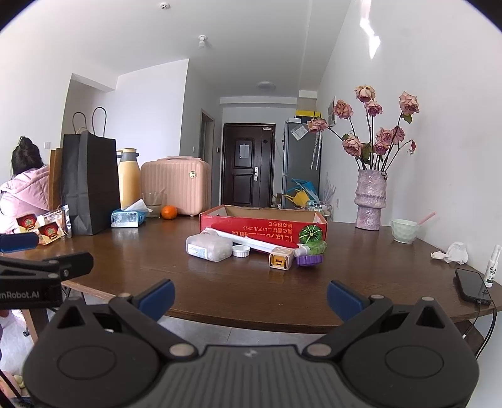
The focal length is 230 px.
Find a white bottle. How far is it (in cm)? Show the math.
Pixel: (208, 247)
Edges: (187, 238), (232, 251)
Size in pixels = sqrt((232 - 187)^2 + (251 - 238)^2) = 47 px
True size ≈ 10.1 cm
Distance = focal length * true size / size in pixels = 230 * 10.1 / 47 = 49.4 cm
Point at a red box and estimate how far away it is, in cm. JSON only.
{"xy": [263, 224], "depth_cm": 57.4}
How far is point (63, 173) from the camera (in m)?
0.54
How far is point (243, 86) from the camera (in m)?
3.83
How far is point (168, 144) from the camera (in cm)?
295.2
